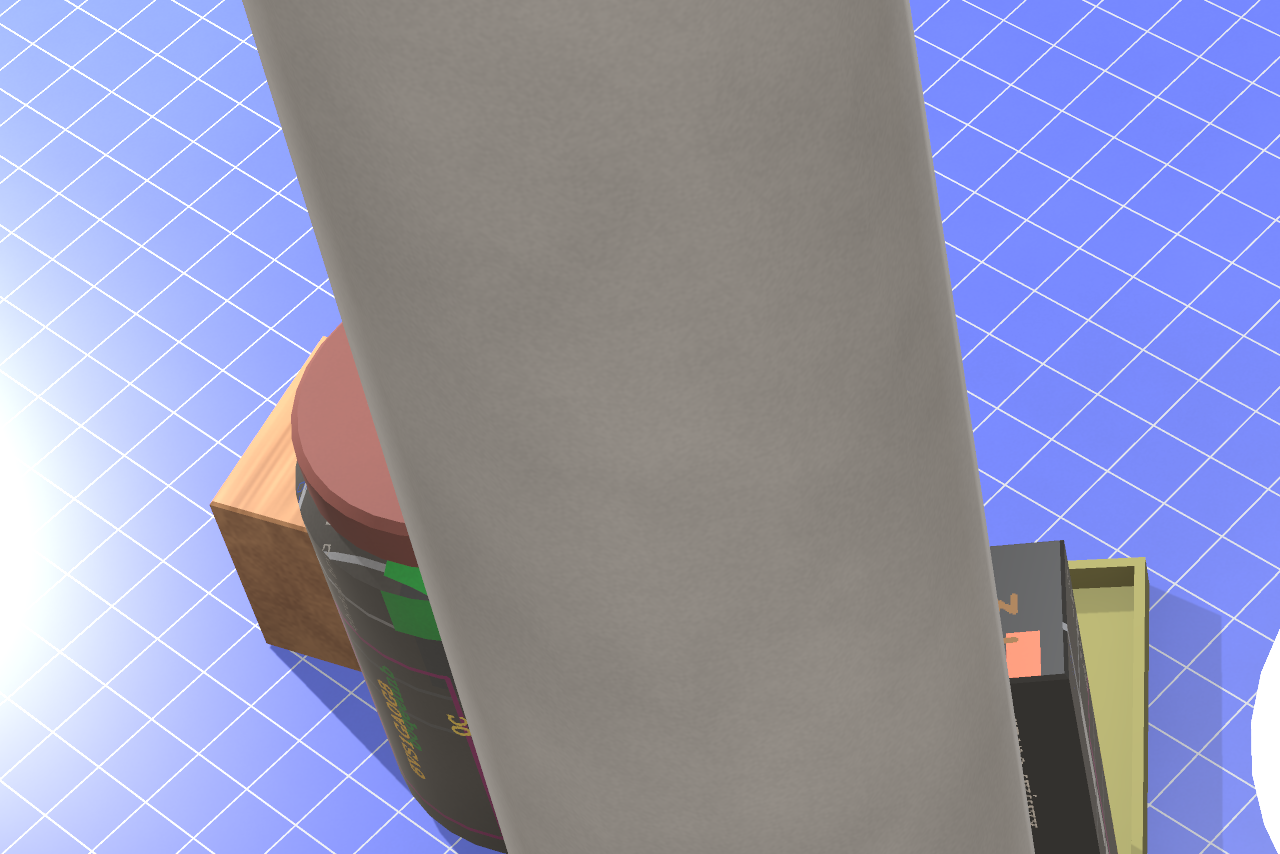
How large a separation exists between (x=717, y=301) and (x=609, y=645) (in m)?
0.066

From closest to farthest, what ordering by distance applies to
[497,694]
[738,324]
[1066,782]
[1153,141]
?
1. [738,324]
2. [497,694]
3. [1066,782]
4. [1153,141]

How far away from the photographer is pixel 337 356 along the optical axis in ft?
3.063

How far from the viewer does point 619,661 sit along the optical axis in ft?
1.777

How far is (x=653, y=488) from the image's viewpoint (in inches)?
20.17

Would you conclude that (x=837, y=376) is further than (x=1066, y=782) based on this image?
No

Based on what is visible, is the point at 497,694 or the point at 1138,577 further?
the point at 1138,577

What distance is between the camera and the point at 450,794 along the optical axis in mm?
972

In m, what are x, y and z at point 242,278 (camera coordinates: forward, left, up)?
(1.133, 0.109, 0.041)

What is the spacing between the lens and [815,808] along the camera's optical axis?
1.862 ft

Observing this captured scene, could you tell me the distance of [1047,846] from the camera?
0.836 meters

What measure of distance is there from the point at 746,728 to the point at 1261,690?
431mm

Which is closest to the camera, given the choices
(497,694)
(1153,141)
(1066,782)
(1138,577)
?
(497,694)

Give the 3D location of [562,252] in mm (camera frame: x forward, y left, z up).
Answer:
(481, 9, 20)

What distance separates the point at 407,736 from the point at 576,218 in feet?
1.640

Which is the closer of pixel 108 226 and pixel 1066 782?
pixel 1066 782

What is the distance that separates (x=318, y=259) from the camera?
1.133 meters

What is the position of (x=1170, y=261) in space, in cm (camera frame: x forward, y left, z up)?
(107.4, -13.8, 4.3)

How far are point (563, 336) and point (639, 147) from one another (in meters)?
0.032

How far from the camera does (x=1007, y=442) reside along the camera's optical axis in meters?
1.044

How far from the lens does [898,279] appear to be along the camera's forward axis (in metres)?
0.514

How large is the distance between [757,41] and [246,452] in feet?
1.831

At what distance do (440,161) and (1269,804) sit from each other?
0.509 meters
